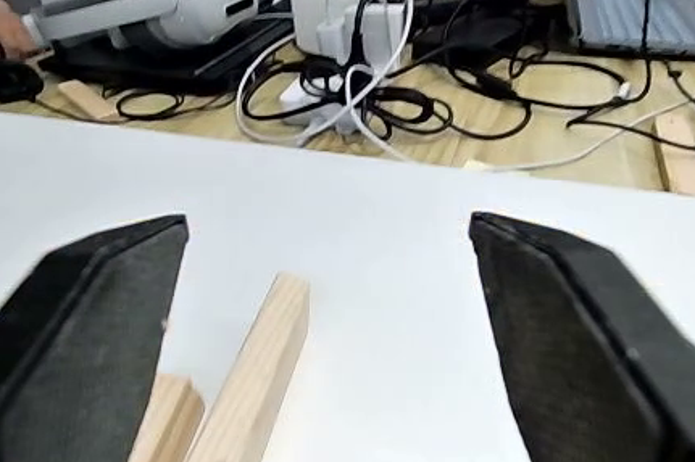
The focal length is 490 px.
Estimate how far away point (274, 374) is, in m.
0.215
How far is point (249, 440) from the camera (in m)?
0.191
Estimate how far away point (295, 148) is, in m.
0.433
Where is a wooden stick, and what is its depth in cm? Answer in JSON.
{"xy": [234, 437], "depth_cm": 18.9}
